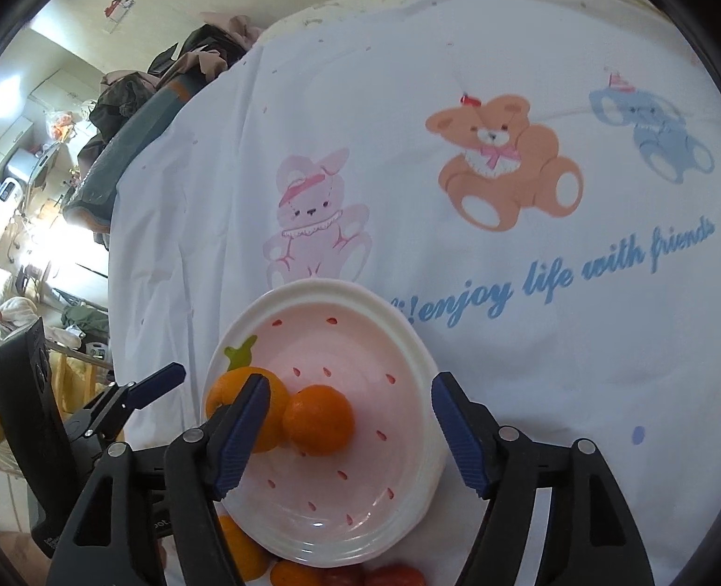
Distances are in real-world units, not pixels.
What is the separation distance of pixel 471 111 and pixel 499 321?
0.176 meters

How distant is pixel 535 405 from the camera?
11.9cm

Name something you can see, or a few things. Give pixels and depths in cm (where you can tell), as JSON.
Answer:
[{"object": "large orange", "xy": [232, 390]}, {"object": "smaller orange", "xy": [320, 420], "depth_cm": 15.1}, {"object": "plate", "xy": [344, 290], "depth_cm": 18.4}]

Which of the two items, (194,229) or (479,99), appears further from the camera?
(194,229)

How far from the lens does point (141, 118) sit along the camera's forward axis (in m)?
0.397

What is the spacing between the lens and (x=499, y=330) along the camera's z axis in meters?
0.142

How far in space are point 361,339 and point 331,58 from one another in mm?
427

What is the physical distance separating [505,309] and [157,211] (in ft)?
1.517

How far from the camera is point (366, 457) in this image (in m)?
0.159

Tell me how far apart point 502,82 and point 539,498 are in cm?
31.3

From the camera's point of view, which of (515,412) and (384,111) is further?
(384,111)

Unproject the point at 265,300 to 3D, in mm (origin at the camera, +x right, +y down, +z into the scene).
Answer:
(-73, 5, 213)

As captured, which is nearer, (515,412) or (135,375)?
(515,412)

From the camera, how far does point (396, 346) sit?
0.160 meters

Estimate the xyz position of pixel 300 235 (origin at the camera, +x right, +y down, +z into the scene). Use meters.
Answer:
(-0.052, -0.051, 0.244)

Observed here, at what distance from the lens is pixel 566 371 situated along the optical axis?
116 mm

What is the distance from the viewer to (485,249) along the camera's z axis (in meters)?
0.160

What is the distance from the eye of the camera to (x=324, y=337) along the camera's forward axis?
20.0 cm
